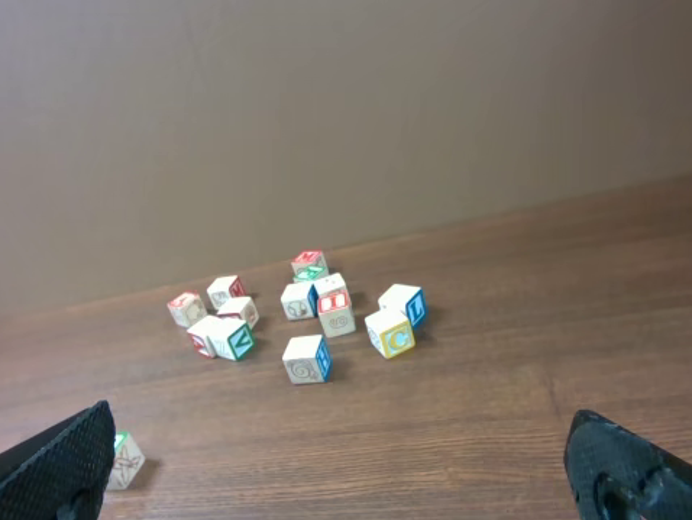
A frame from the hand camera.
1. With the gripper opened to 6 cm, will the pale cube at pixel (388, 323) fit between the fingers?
yep
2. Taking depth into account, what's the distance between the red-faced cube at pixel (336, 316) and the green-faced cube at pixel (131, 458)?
Straight line: 20.7 cm.
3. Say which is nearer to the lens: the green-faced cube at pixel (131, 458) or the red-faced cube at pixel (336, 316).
That's the green-faced cube.
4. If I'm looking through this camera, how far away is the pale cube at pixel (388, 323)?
Roughly 40.1 cm from the viewpoint.
